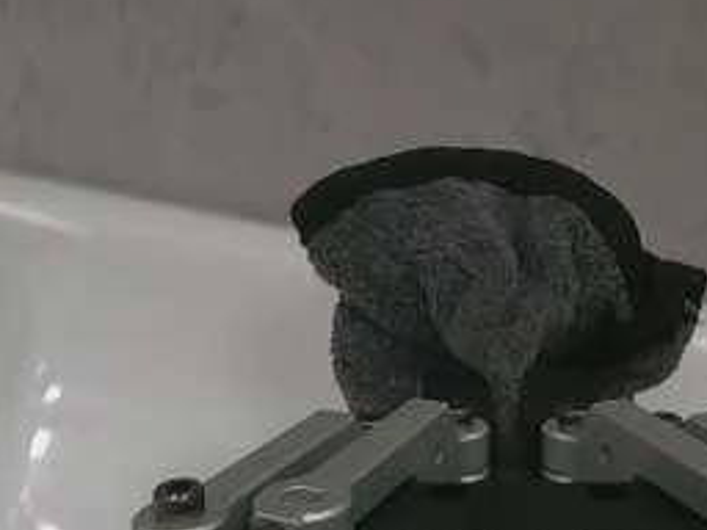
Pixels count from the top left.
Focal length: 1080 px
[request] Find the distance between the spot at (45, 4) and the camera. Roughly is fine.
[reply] about 0.31 m
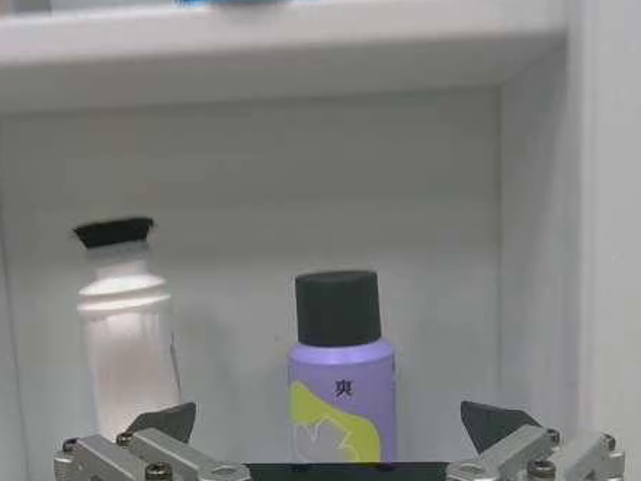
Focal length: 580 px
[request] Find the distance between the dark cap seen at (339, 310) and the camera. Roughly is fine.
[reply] about 0.22 m
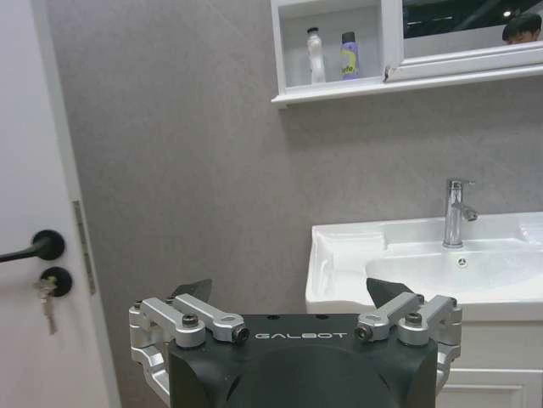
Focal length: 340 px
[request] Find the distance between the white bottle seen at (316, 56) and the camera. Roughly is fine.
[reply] about 0.83 m
